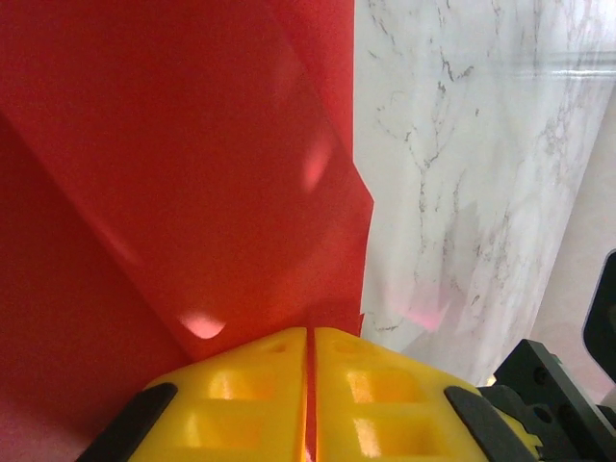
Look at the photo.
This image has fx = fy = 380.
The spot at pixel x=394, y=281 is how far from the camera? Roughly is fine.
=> 5 in
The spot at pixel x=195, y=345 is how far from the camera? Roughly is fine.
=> 3 in
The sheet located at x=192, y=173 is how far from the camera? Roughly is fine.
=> 2 in
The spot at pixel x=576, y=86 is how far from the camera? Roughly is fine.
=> 12 in
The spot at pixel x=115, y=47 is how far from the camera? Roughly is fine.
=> 2 in
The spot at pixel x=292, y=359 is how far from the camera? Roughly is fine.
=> 3 in
